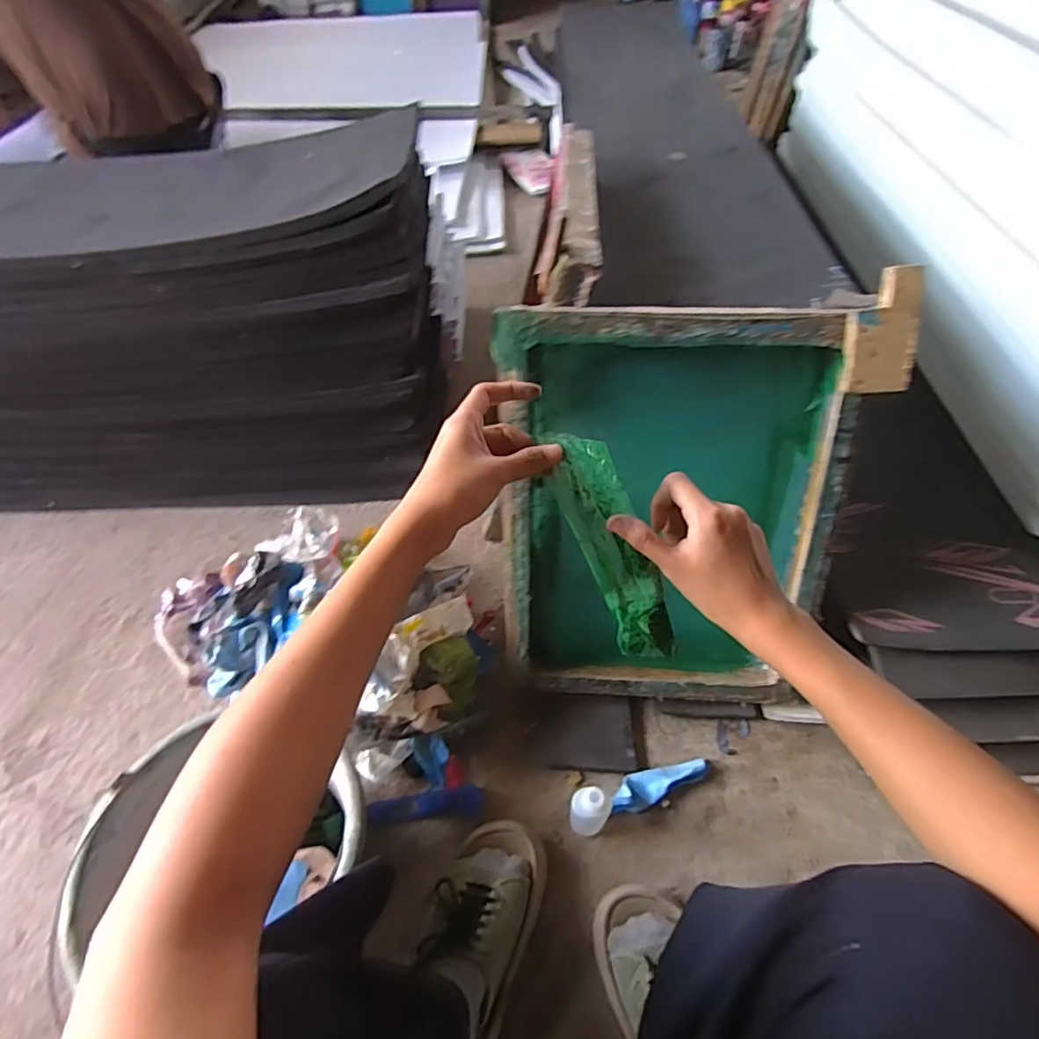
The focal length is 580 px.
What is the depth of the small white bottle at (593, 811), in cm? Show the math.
Endpoints: (590, 785), (590, 837)
Physical span ≈ 5.5 cm
Apparent span = 837 − 785 = 52 px
Distance from the camera = focal length × physical span ÷ apparent span = 580 × 5.5 ÷ 52 = 61.3 cm
